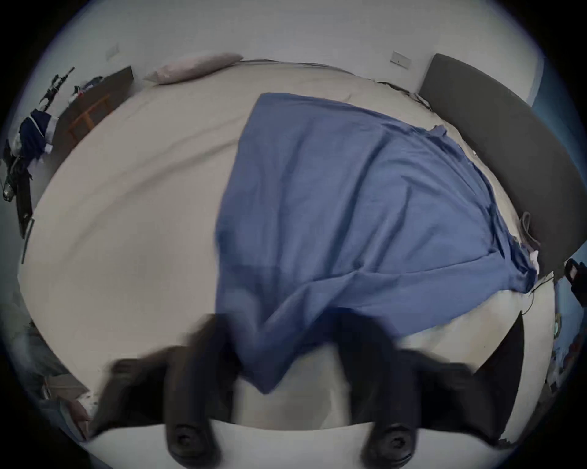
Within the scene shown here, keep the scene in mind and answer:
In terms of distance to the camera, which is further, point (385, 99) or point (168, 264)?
point (385, 99)

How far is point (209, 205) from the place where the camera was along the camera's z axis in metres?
0.152

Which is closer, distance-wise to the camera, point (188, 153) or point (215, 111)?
point (188, 153)

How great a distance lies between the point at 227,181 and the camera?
0.556 ft

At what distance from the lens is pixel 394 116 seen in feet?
1.218

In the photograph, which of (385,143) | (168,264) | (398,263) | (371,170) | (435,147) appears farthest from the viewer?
(435,147)

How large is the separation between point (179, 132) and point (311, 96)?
1.041 ft

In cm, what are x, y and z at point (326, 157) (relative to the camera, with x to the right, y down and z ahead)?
(4.3, -10.1, 20.9)

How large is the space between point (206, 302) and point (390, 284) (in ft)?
0.553

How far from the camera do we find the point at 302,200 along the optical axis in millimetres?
177

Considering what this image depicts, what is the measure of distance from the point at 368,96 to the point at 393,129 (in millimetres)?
295

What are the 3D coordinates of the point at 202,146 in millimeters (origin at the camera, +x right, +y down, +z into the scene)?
(-124, -122, 197)

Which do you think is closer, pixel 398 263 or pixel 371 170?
pixel 398 263

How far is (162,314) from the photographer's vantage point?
99 millimetres

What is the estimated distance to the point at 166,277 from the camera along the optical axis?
0.114 meters

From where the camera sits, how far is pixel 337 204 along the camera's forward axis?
178mm

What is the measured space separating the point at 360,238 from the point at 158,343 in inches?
8.07

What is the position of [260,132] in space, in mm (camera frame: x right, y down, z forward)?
(-48, -150, 223)

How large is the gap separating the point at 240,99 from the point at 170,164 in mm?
243

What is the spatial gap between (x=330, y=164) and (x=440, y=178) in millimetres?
221

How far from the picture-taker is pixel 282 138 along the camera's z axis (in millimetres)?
219

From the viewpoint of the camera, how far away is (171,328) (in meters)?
0.096

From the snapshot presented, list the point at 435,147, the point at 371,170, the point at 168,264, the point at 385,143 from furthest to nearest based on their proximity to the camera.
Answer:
the point at 435,147 > the point at 385,143 > the point at 371,170 > the point at 168,264
